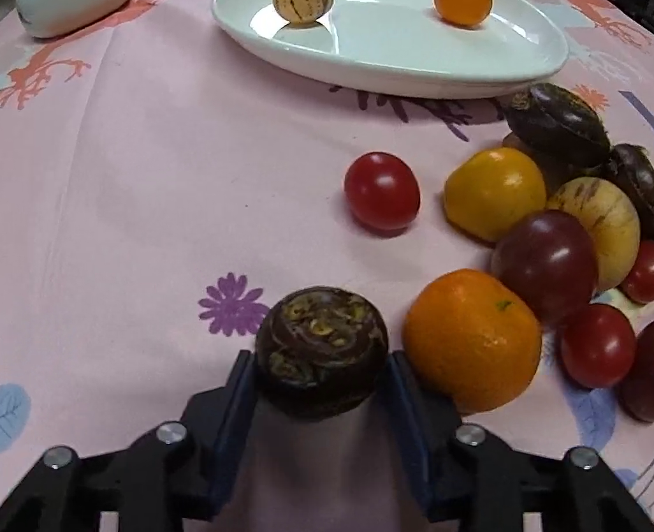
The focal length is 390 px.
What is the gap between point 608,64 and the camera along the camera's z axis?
10.52 inches

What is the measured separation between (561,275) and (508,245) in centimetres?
2.1

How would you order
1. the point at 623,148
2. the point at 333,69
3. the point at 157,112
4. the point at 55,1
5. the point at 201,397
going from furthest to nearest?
the point at 55,1 → the point at 157,112 → the point at 333,69 → the point at 623,148 → the point at 201,397

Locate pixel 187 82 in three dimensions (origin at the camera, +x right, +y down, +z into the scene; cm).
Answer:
(-8.4, -11.1, 20.8)

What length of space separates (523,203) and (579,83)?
20.4 centimetres

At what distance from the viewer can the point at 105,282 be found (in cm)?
13.9

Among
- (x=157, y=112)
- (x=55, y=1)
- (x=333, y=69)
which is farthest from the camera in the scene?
(x=55, y=1)

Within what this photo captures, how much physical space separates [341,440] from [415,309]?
0.154 feet

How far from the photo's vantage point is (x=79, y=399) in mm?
114

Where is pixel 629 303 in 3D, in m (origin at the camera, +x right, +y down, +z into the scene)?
(0.140, 0.018, 0.141)

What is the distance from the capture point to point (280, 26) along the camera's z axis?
0.239m

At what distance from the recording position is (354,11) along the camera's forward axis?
261 mm

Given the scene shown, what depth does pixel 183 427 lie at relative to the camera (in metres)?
0.078

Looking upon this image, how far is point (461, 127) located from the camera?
19.0 cm

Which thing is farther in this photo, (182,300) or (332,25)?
(332,25)

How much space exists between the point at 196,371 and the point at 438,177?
0.432 feet

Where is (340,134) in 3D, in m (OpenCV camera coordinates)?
(0.007, -0.064, 0.185)

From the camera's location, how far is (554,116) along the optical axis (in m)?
0.130

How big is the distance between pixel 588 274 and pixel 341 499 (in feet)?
0.347

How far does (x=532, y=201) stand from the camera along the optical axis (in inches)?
5.31

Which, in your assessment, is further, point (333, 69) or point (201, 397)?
point (333, 69)

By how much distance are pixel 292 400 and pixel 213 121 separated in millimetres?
149

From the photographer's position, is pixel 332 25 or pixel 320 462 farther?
pixel 332 25
